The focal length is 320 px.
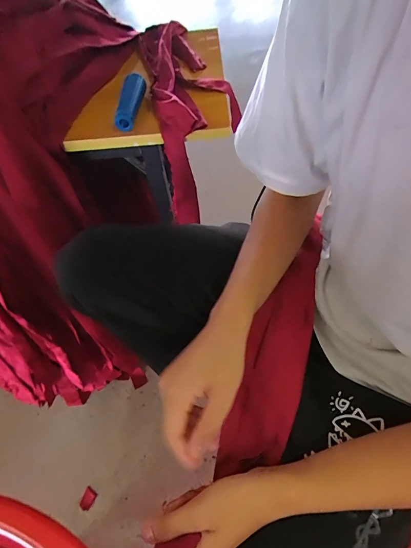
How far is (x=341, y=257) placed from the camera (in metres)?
0.39

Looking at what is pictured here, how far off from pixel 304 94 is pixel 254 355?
28.8cm

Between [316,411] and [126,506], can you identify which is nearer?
[316,411]

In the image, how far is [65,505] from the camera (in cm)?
81.7

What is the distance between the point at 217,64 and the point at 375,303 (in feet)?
1.75

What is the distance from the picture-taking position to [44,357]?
27.52 inches

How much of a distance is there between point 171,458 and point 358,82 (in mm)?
877

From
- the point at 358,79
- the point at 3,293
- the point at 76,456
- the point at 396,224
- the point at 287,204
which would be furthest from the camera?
the point at 76,456

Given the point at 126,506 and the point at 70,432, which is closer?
the point at 126,506

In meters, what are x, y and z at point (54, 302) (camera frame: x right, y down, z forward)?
(-0.300, 0.056, 0.642)

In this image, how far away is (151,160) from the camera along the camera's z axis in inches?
22.09

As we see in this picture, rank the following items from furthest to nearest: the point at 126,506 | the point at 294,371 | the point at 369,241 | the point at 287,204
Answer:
the point at 126,506 > the point at 287,204 > the point at 294,371 > the point at 369,241

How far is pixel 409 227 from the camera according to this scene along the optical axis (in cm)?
28.2

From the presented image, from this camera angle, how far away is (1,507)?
302 millimetres

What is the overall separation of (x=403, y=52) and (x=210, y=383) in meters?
0.30

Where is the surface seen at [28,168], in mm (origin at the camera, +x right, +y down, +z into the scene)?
(-320, -191, 586)

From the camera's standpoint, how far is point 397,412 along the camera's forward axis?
1.233ft

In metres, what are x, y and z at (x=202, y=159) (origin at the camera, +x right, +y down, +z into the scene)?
(-0.006, -0.196, 0.555)

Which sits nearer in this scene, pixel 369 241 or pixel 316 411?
pixel 369 241

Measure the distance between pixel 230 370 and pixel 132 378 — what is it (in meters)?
0.75

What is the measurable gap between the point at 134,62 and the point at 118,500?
3.415 feet

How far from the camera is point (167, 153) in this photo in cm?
52.3

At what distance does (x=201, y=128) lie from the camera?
500 mm
